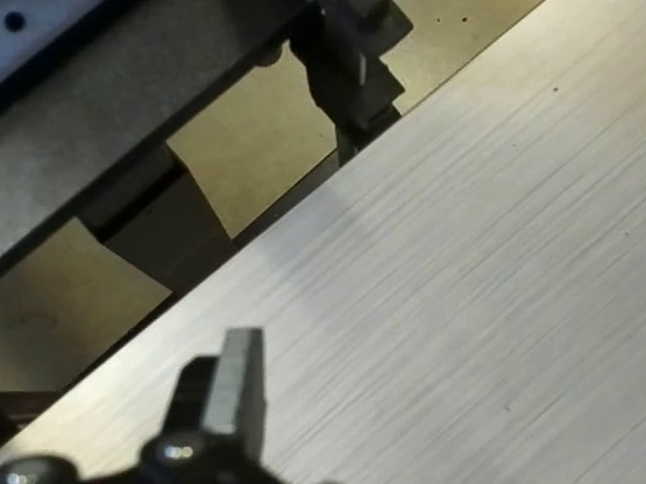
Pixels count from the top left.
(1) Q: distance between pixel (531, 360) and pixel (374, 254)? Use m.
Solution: approximately 0.068 metres
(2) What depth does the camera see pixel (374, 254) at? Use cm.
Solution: approximately 31.3 centimetres
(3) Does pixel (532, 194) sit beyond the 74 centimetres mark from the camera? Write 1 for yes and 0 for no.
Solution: 0
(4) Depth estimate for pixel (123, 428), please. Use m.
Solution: approximately 0.303 metres
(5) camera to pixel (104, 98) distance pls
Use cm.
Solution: approximately 28.0 centimetres
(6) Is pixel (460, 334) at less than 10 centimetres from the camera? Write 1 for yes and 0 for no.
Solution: 0
